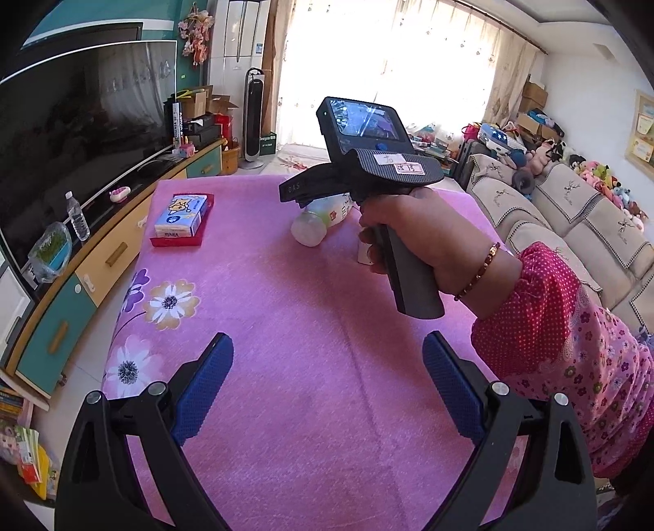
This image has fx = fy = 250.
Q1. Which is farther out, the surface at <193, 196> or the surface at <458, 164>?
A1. The surface at <458, 164>.

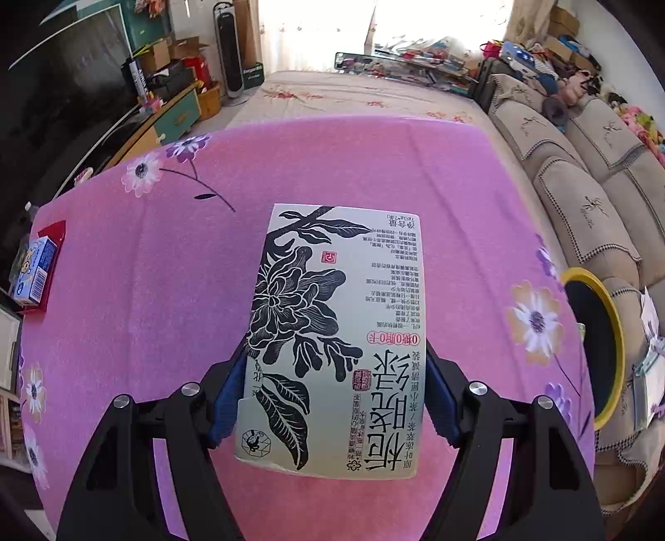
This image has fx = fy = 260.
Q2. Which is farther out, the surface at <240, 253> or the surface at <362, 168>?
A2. The surface at <362, 168>.

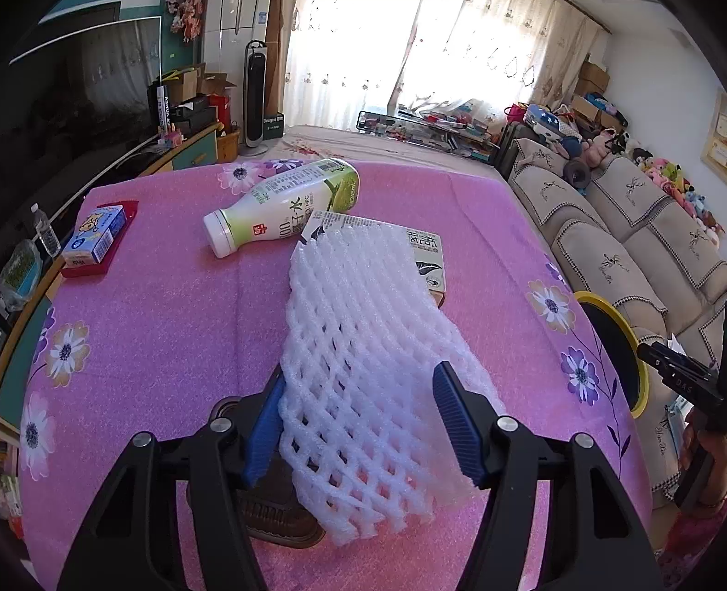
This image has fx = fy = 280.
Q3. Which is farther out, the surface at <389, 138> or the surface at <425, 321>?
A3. The surface at <389, 138>.

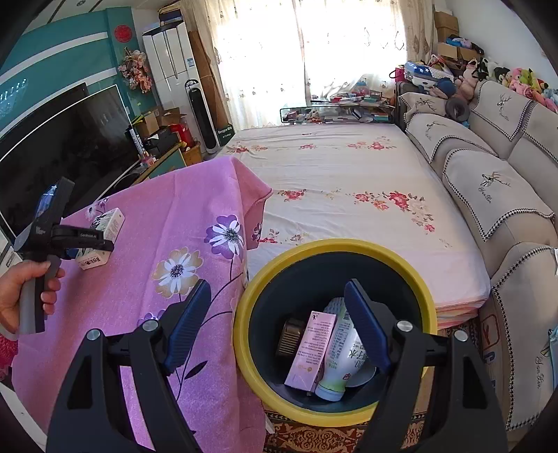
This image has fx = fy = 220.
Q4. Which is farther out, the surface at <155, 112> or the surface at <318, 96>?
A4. The surface at <318, 96>.

